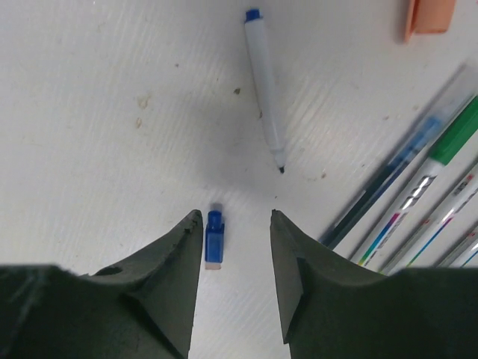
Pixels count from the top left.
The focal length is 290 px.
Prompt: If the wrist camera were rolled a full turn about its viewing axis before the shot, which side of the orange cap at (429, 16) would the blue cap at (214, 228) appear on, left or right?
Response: left

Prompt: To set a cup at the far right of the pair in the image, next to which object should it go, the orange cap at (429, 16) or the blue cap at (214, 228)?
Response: the orange cap

